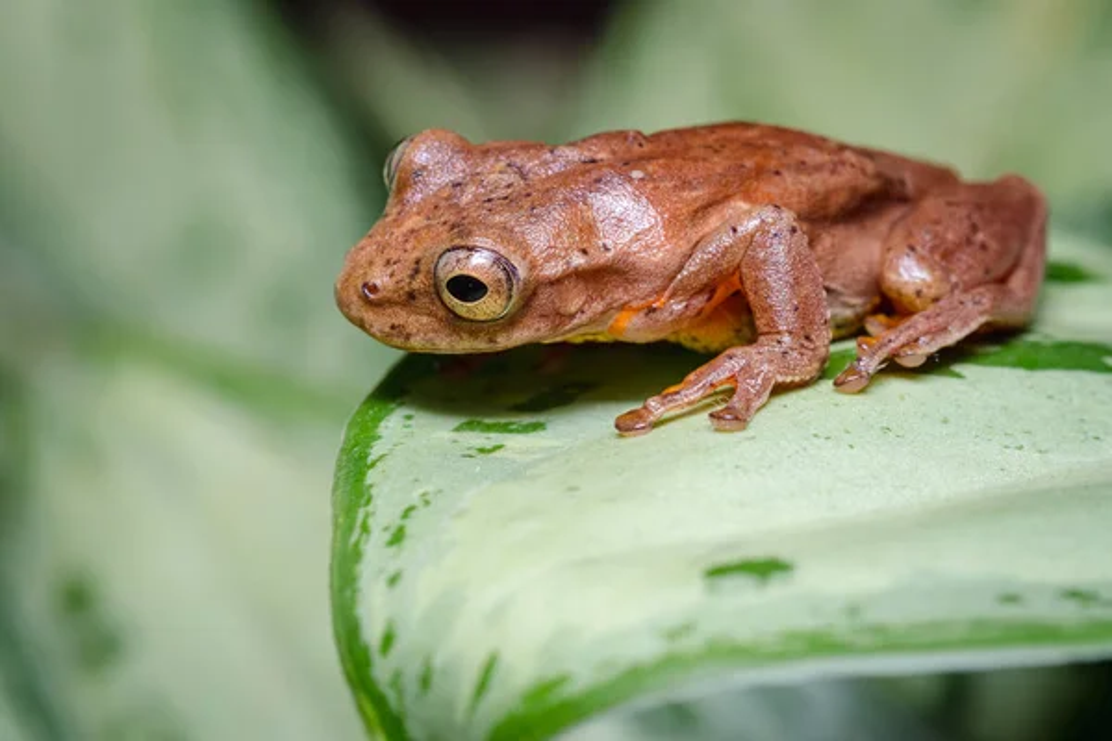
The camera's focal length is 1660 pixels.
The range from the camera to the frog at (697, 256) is eight centimetres.
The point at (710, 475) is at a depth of six centimetres.
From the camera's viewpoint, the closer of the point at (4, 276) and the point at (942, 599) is the point at (942, 599).
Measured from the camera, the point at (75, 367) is nine centimetres away.
